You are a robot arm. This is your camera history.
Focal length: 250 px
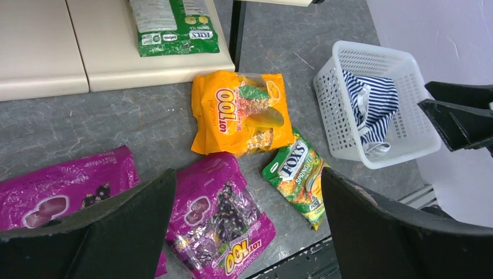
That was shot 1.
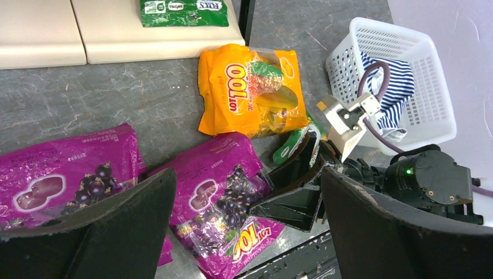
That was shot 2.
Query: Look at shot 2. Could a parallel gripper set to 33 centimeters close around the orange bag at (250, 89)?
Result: Yes
